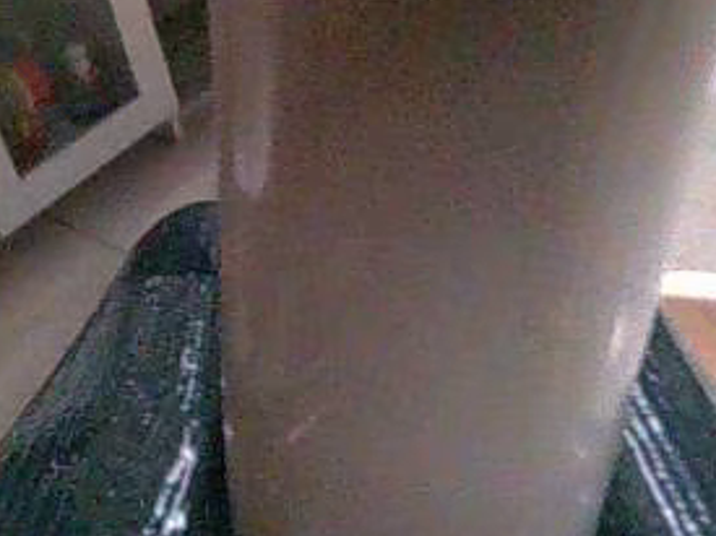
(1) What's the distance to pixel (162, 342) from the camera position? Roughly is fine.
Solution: 7 centimetres.
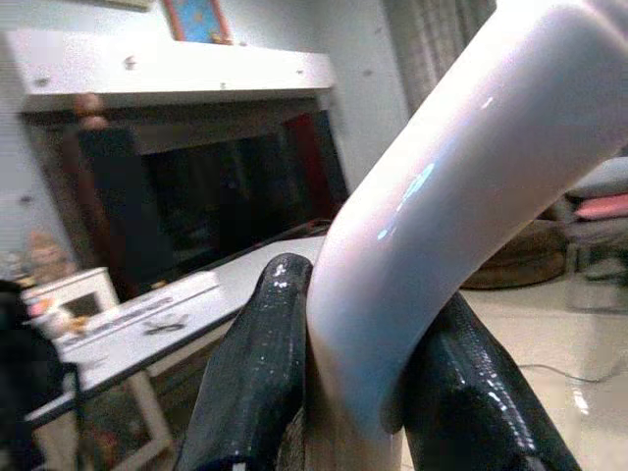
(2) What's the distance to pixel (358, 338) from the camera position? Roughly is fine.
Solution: 6 centimetres.
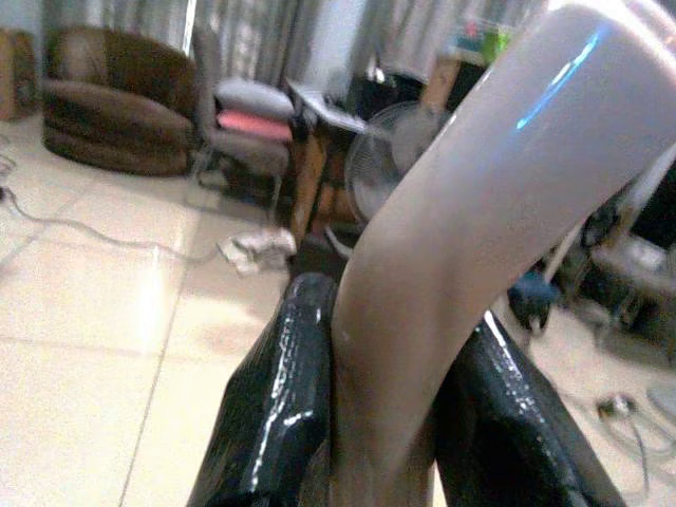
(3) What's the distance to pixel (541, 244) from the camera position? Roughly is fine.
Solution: 6 centimetres.
